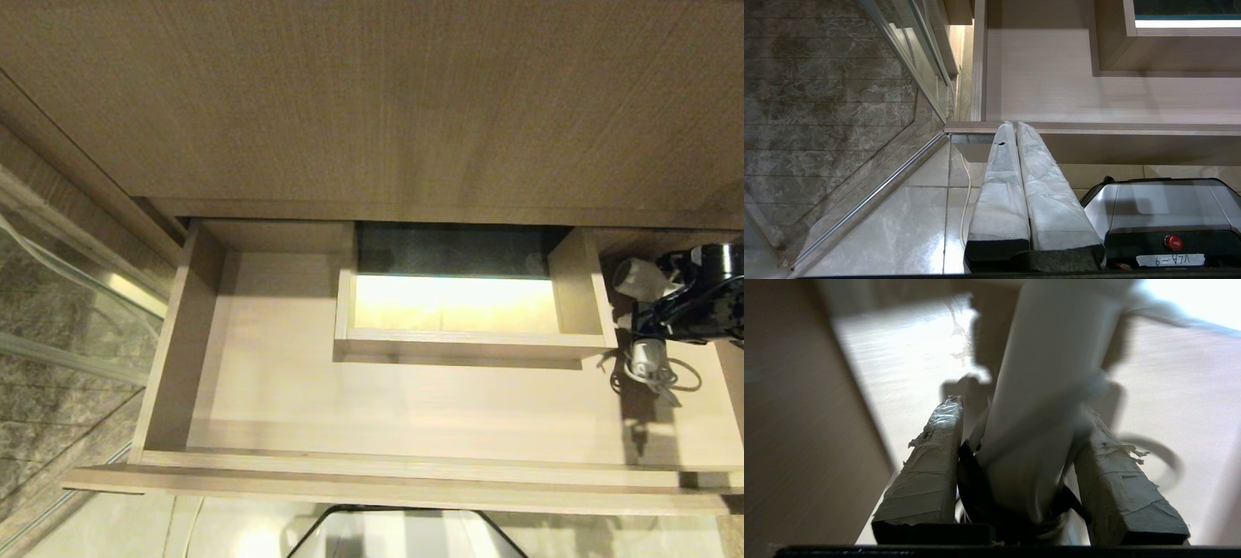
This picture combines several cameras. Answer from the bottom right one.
**Camera-to-point at x=993, y=353 range?
A) 0.15 m
B) 0.29 m**
A

**The point at x=884, y=317 or the point at x=863, y=388, which one's closer?
A) the point at x=884, y=317
B) the point at x=863, y=388**
A

**dist the point at x=1210, y=351 to the point at x=863, y=388?
A) 0.21 m
B) 0.38 m
C) 0.69 m
D) 0.12 m**
A

**How far does the point at x=822, y=354 lie from the point of view of this shot?
A) 0.14 m
B) 0.06 m
C) 0.03 m**
A

**Distance, the point at x=884, y=317 to the point at x=988, y=358?
A) 0.04 m
B) 0.06 m
C) 0.02 m
D) 0.01 m**
B

**What depth would a depth sensor at the camera report for the point at x=988, y=358?
A) 0.02 m
B) 0.07 m
C) 0.15 m
D) 0.03 m**
C

**Taking 0.3 m as the threshold, is the point at x=1210, y=351 beyond it from the camera?
A) No
B) Yes**
A

**How far is the point at x=993, y=353 from the point at x=822, y=354?
A) 0.04 m
B) 0.09 m**
B

